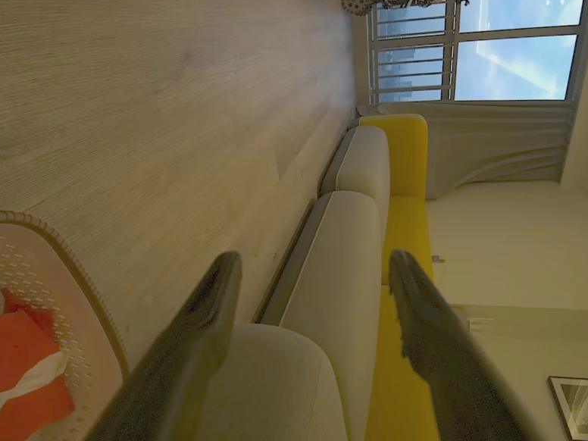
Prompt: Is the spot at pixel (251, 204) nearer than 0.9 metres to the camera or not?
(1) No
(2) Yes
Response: (1) No

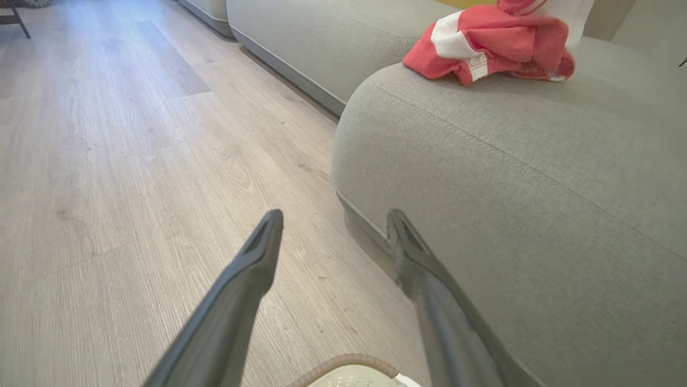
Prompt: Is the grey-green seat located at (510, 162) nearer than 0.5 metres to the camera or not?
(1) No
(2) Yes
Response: (2) Yes

